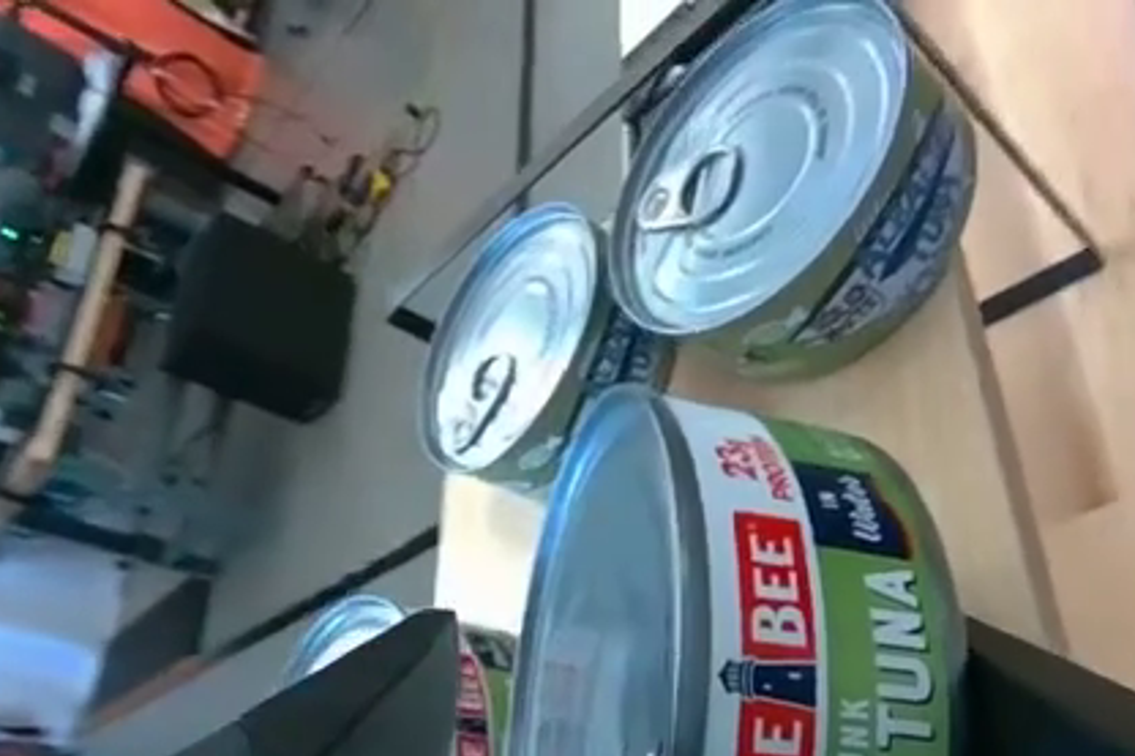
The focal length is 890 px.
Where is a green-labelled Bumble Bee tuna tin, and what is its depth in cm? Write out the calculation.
Pixel: (792, 208)
Edge pixels: (658, 333), (926, 65)
Span in the image = √((926 - 658)² + (333 - 65)²) = 379 px
Actual span ≈ 7.7 cm
Depth = focal length × actual span / span in the image = 890 × 7.7 / 379 = 18.1 cm
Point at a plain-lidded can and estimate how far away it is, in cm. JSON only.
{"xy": [538, 342], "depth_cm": 24.8}
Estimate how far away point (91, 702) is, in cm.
455.5
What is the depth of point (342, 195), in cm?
394.3
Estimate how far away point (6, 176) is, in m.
3.412
